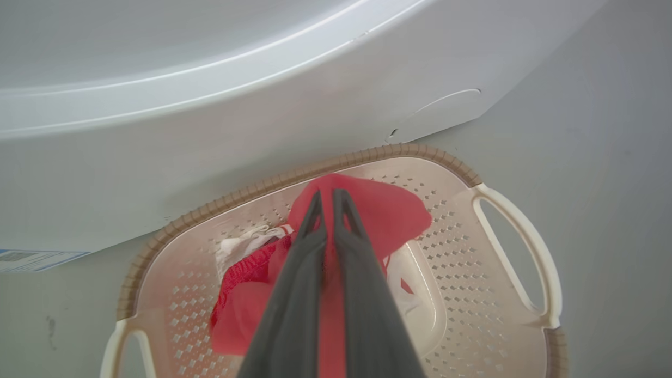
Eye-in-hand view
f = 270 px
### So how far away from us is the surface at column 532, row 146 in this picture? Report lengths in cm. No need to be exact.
40

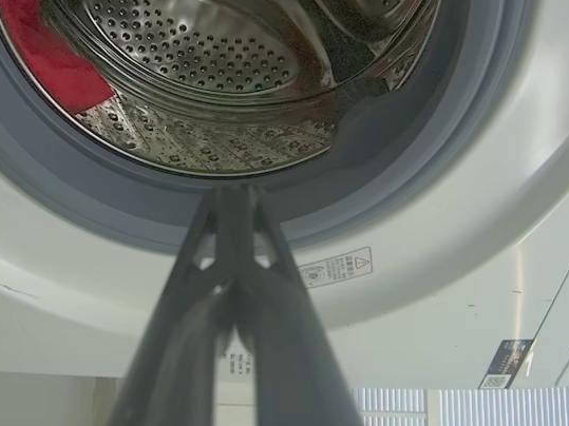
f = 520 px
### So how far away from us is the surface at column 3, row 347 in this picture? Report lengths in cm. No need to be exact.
43

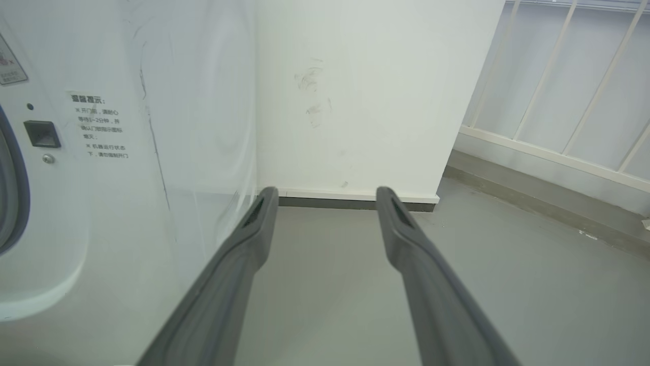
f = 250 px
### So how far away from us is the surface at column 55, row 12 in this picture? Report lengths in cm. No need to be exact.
14

